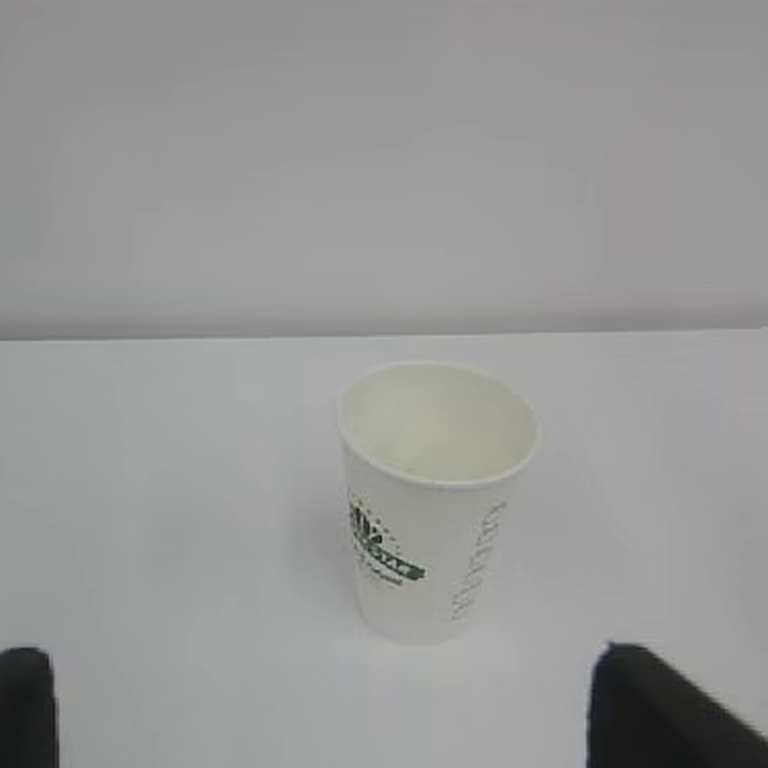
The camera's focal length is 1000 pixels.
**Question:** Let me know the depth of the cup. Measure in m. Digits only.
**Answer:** 0.477

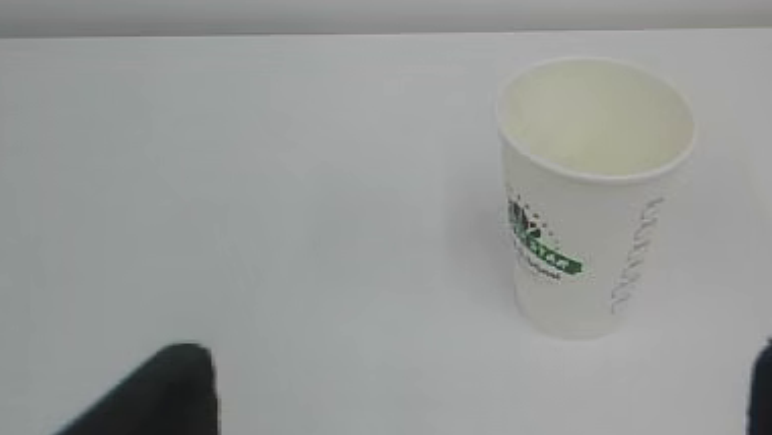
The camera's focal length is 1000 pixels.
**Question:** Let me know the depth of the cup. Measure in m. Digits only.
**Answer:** 0.476

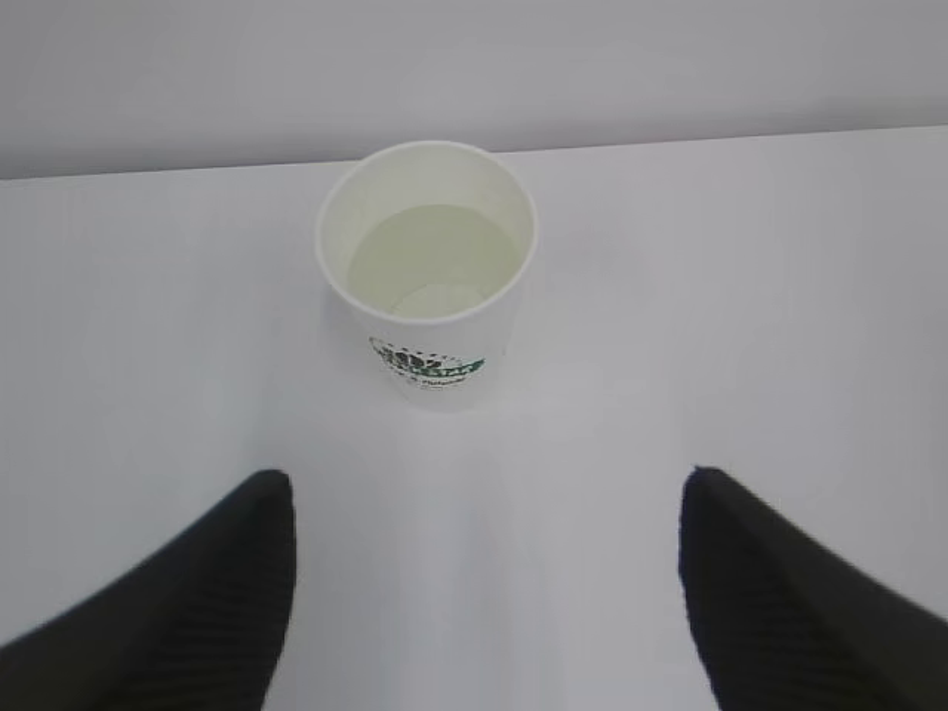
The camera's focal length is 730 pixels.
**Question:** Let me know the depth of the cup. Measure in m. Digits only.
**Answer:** 0.343

